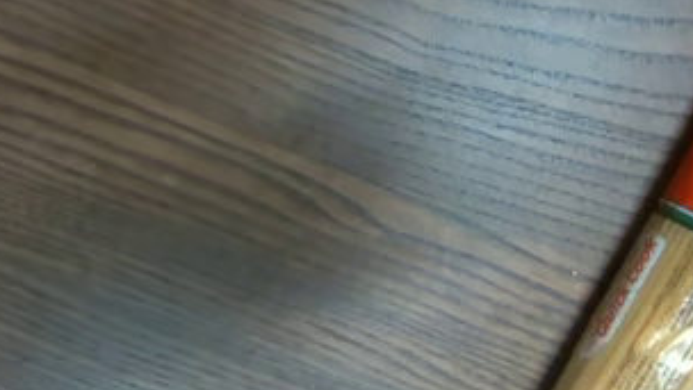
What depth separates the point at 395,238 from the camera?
10.53 inches

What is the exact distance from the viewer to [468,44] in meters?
0.26

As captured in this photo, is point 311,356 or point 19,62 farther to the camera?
point 311,356

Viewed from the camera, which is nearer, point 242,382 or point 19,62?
point 19,62

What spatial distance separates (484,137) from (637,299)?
0.256 ft

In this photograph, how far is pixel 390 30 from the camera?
0.26 metres

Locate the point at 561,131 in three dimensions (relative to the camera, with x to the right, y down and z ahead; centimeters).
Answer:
(7.8, -2.3, 26.4)

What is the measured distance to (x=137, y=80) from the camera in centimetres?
25.4

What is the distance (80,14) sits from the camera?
0.25 metres

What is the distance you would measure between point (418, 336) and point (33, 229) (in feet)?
0.46

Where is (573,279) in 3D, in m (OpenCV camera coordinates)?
(0.086, 0.032, 0.273)

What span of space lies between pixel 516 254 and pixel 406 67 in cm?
7.9

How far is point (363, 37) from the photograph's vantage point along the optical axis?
255mm

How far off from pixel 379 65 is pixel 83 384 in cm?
15.6

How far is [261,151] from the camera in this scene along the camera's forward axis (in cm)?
26.0

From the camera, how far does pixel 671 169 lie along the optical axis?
0.880 ft

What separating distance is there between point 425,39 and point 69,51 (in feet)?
0.39

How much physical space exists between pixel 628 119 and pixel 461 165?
0.208 feet

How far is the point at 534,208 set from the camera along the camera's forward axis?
0.27 metres

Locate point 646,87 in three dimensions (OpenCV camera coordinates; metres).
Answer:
(0.109, -0.039, 0.262)
